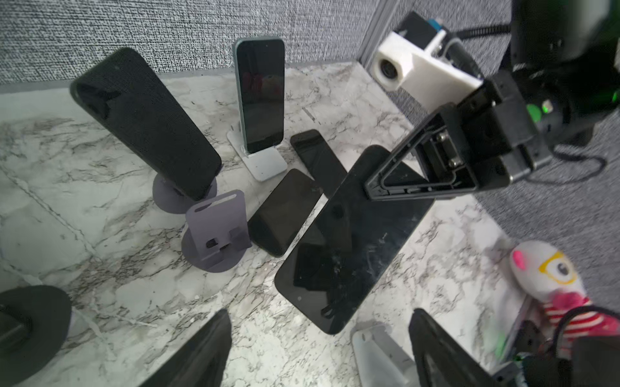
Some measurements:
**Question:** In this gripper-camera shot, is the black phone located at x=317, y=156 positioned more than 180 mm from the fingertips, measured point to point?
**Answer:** Yes

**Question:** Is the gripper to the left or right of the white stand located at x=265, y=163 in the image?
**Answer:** Right

